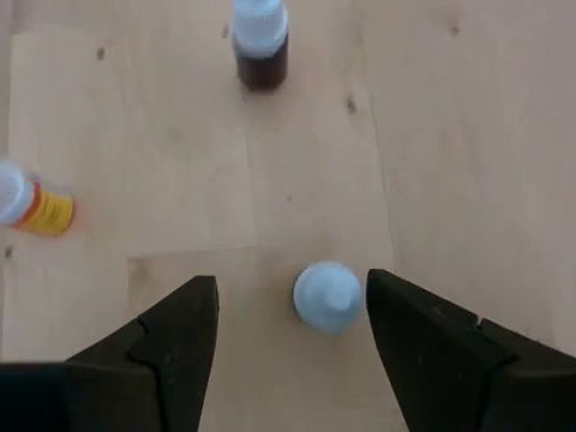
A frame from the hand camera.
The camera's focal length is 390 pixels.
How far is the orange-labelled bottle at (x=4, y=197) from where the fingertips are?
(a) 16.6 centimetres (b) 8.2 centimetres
b
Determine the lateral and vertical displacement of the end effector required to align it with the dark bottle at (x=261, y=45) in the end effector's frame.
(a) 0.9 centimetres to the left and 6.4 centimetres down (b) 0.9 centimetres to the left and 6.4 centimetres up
b
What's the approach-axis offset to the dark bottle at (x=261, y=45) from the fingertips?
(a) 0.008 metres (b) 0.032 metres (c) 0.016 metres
b
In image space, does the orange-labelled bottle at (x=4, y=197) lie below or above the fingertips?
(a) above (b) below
a
